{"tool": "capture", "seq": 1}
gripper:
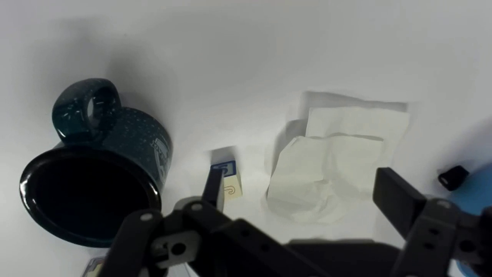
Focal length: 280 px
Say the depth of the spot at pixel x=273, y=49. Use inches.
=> roughly 10.6 in
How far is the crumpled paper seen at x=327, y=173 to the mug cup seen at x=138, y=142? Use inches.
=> roughly 8.4 in
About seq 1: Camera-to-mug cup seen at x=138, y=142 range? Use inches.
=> roughly 9.4 in
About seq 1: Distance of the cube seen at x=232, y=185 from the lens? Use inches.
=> roughly 11.9 in
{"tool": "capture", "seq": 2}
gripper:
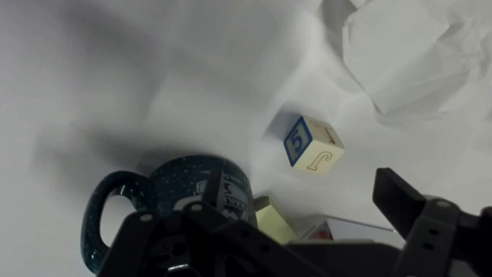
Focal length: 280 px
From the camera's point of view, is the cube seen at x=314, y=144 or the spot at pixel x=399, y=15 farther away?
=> the cube seen at x=314, y=144
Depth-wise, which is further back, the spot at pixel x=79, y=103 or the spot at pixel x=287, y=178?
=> the spot at pixel x=287, y=178
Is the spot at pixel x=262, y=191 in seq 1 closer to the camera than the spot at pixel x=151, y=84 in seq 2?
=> nope
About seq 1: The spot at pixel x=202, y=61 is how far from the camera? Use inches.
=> roughly 10.6 in
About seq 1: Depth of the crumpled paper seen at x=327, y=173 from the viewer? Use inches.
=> roughly 13.2 in
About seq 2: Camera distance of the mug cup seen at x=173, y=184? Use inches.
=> roughly 8.1 in
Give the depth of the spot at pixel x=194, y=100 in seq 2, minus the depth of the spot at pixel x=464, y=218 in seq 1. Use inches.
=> 3.4 in
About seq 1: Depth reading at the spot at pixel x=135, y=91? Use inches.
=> roughly 10.9 in
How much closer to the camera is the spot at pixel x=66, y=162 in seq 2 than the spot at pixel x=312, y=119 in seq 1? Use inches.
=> 2.7 in
